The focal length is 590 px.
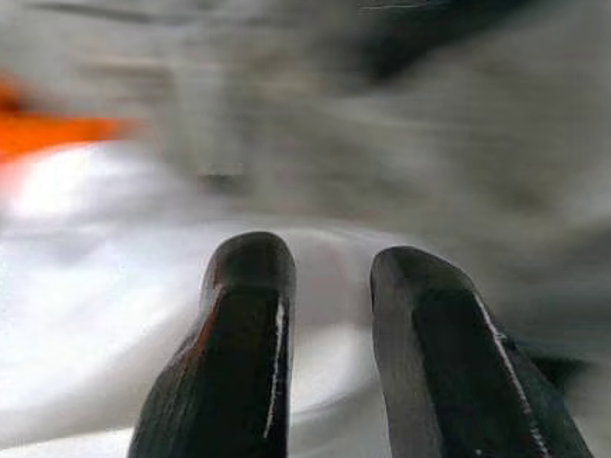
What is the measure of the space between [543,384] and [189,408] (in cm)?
3.9

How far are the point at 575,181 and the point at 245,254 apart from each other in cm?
96.9

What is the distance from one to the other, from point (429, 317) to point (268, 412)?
24mm

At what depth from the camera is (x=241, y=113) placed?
98.9cm

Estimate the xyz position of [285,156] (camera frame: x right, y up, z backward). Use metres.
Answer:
(-0.033, 0.119, -0.954)

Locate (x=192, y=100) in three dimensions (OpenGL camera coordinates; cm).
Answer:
(-19.4, 22.1, -99.7)

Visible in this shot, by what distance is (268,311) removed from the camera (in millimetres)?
71

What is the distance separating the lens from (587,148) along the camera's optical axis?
971mm

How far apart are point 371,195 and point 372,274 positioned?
840mm

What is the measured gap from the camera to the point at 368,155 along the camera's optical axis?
0.958m

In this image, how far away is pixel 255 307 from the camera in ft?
0.235

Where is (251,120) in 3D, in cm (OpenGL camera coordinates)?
(-9.2, 18.3, -98.2)

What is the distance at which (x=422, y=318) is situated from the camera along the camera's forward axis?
71 millimetres

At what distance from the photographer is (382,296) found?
8.9 cm

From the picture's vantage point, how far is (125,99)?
0.996m

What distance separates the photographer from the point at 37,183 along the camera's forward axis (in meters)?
0.261
